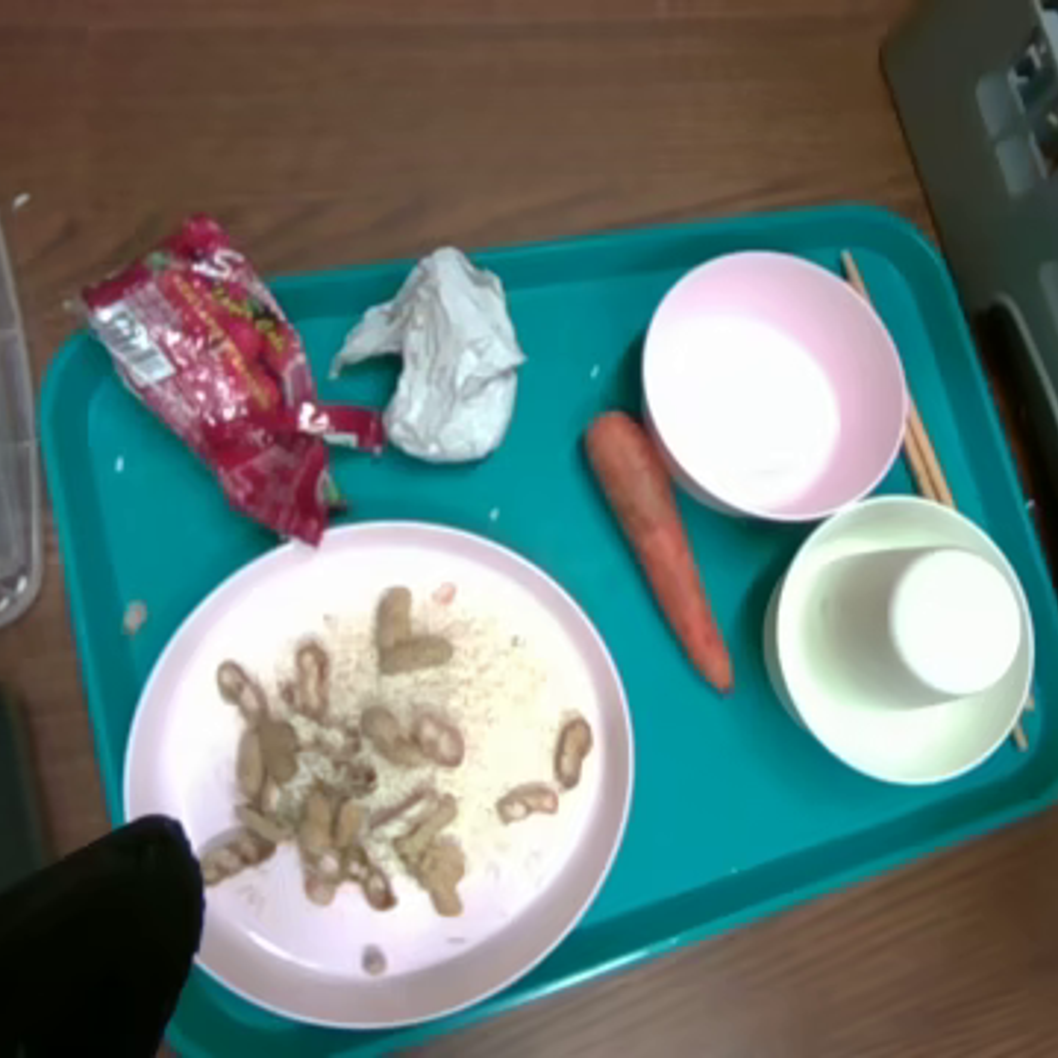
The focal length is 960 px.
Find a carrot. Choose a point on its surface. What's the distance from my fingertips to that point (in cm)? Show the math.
Where the fingertips would meet: pixel (647, 869), depth ≈ 9.5 cm
Carrot: pixel (624, 456), depth ≈ 40.1 cm
Forward = object depth − fingertip depth = 40.1 − 9.5 = 30.6 cm
Right of the fingertips ≈ -1.3 cm
Down from the fingertips ≈ -6.5 cm
Distance = √(forward² + right² + down²) = √(30.6² + (-1.3)² + (-6.5)²) = 31.3 cm
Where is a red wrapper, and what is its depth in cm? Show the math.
Location: (192, 324)
Edge pixels: (137, 262), (342, 508)
Apparent span = √((342 − 137)² + (508 − 262)²) = 320 px
Physical span ≈ 11.9 cm
Depth = focal length × physical span / apparent span = 960 × 11.9 / 320 = 35.7 cm
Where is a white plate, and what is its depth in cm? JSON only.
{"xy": [283, 944], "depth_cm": 35.4}
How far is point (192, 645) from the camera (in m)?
0.356
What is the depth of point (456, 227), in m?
0.435
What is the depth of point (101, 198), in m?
0.396
